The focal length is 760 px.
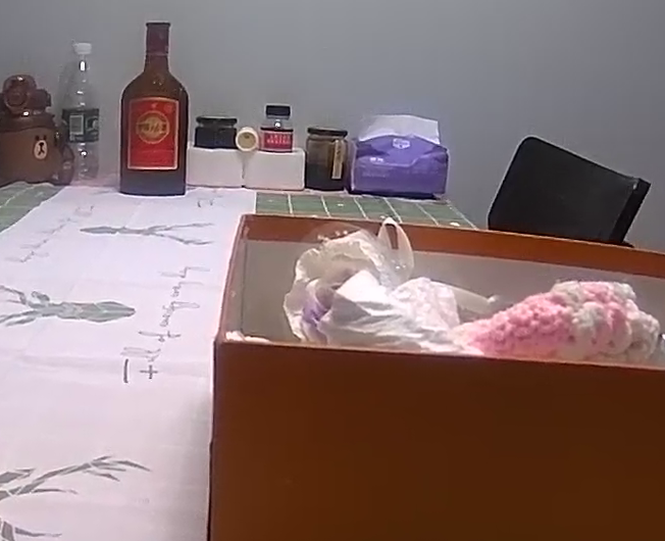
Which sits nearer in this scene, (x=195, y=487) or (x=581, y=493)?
(x=581, y=493)

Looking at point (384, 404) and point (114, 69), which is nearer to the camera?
point (384, 404)

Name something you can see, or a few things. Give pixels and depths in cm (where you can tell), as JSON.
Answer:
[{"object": "open orange box", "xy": [541, 490], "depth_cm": 26.7}, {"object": "crumpled clear plastic bag", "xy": [357, 296]}]

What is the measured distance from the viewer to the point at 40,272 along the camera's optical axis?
0.69 m

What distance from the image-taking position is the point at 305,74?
1231 mm

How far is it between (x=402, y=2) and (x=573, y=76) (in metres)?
0.32

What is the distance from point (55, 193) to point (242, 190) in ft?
0.92

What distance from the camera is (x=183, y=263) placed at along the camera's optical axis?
2.474ft

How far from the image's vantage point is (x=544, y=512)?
0.885 ft

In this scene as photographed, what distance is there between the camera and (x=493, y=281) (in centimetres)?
46.8

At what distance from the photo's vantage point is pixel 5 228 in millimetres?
854

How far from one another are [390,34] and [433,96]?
127 mm

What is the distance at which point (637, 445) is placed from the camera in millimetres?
264

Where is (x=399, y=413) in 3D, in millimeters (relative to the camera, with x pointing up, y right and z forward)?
(-48, 23, 255)

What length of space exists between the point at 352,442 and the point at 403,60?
107.1 centimetres

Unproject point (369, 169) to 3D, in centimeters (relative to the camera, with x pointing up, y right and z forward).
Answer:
(15.9, 5.9, 119.6)

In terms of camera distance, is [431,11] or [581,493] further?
[431,11]

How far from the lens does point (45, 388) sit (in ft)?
1.51
